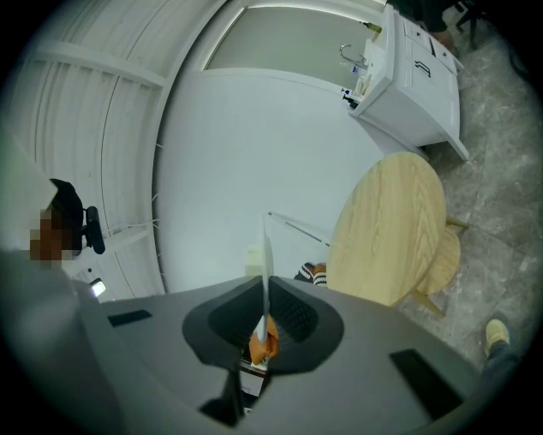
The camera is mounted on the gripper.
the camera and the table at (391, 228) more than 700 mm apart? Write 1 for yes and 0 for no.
0

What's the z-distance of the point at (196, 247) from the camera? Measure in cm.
148.0 cm

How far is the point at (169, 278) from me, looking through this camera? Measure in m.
1.945 m

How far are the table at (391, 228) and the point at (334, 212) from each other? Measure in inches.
29.8 in

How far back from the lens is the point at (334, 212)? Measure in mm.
1009 mm

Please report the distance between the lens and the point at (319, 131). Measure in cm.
84.9 cm

